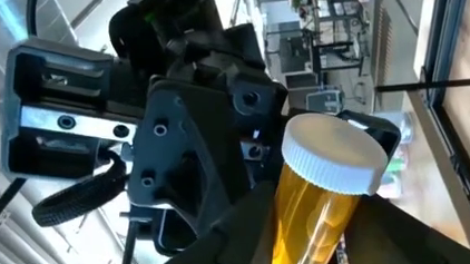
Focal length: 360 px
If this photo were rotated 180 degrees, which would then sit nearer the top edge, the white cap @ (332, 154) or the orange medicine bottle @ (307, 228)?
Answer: The orange medicine bottle.
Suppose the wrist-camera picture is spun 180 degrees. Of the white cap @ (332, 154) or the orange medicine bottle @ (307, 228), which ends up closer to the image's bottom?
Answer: The white cap.
